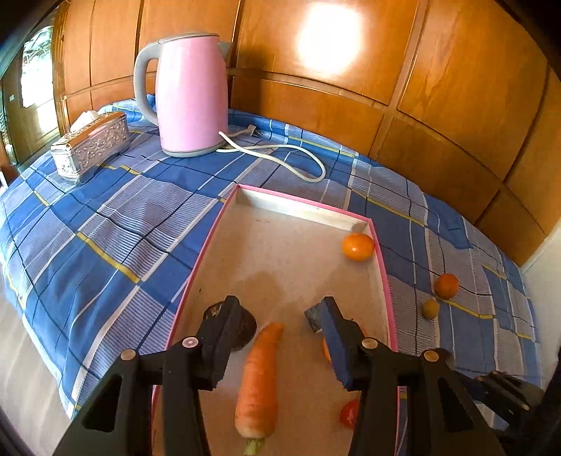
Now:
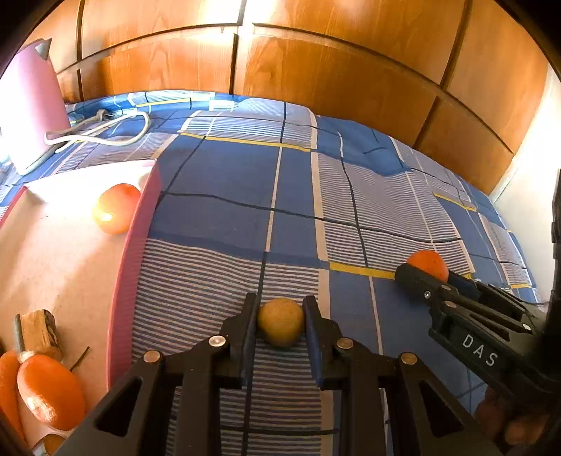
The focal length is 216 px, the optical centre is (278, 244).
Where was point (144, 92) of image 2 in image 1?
[301, 129]
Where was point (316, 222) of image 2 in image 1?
[430, 273]
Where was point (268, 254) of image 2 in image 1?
[415, 285]
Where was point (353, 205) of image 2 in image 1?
[443, 266]
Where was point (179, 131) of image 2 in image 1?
[348, 185]
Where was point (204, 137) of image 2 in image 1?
[366, 198]
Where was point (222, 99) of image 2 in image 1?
[363, 161]
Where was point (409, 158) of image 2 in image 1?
[472, 236]
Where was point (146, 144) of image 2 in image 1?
[331, 190]
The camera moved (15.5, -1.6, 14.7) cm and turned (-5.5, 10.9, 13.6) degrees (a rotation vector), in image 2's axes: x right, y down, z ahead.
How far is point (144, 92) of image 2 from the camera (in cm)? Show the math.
In image 1: (301, 129)
Lens distortion: too large to triangulate
Depth by eye ~ 27.2 cm
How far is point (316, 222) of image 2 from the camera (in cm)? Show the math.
In image 1: (430, 273)
Lens distortion: too large to triangulate
Depth by eye ~ 17.6 cm
